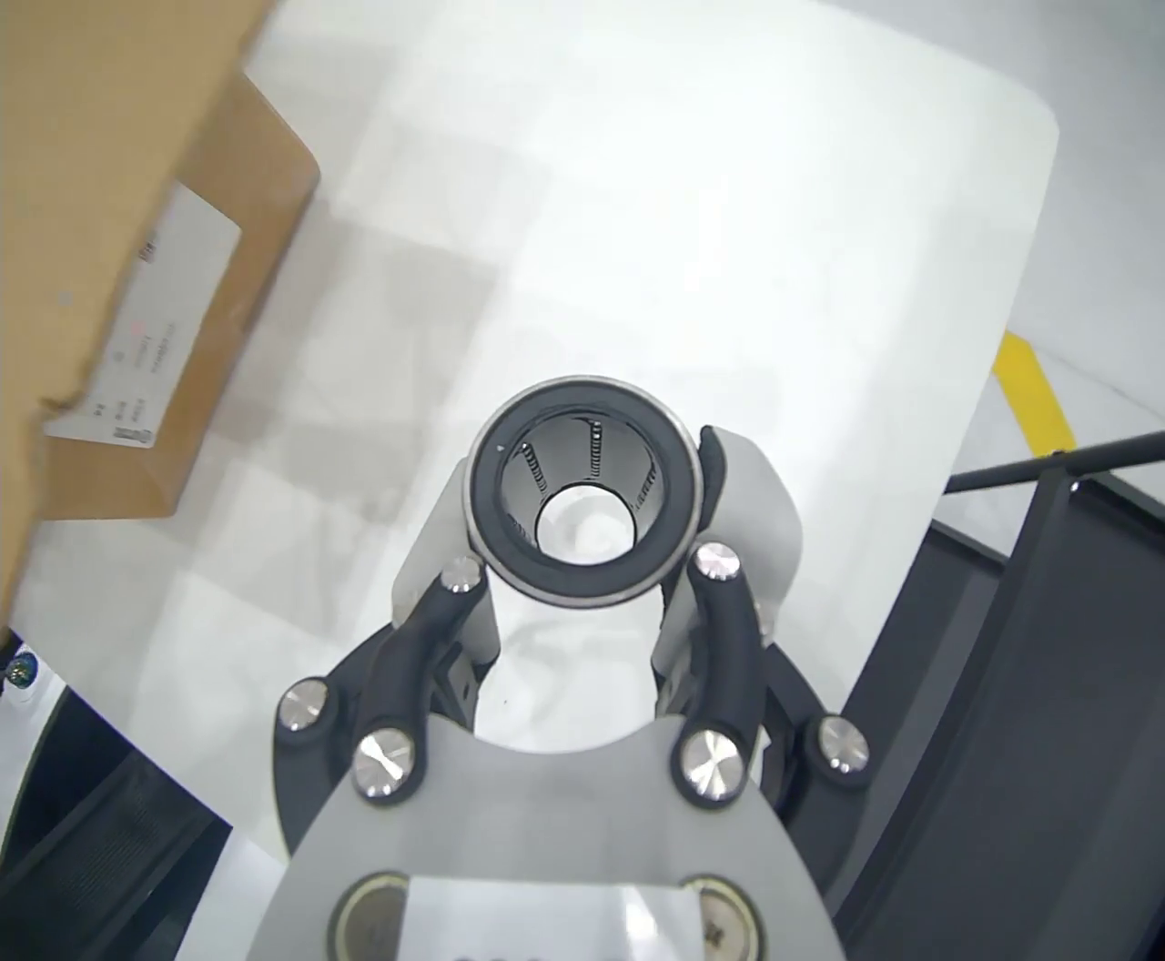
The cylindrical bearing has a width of 5.0 centimetres.
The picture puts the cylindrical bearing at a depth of 10.6 centimetres.
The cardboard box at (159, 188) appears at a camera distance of 9.0 centimetres.
